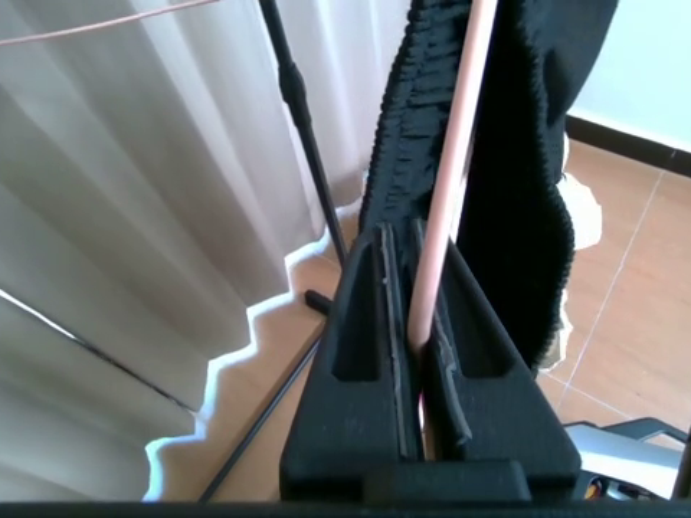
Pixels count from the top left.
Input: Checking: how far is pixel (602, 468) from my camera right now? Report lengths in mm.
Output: 809 millimeters.
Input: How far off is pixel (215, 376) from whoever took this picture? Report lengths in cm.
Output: 130.8 centimeters.
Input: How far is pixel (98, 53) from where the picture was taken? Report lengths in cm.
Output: The camera is 67.1 centimeters from pixel (98, 53).
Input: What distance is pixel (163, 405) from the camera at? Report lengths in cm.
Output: 111.9 centimeters or so.
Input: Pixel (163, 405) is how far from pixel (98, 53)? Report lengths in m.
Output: I get 0.782 meters.
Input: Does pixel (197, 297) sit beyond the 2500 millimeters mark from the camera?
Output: No.
